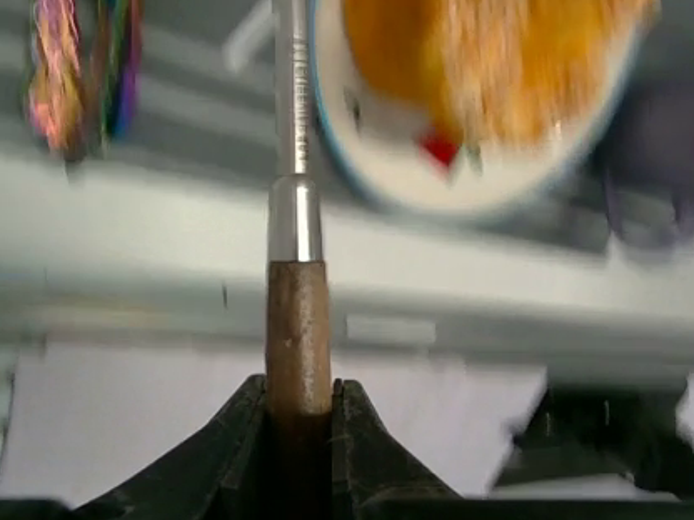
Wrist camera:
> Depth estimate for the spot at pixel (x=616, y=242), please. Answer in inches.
18.8 in
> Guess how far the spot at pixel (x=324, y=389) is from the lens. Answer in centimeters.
11.8 cm
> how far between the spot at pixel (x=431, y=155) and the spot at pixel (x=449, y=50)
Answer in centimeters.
11.7 cm
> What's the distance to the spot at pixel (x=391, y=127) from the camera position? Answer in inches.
13.6 in
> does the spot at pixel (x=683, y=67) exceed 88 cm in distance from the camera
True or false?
false
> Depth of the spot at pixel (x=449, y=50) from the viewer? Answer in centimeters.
25.0 cm
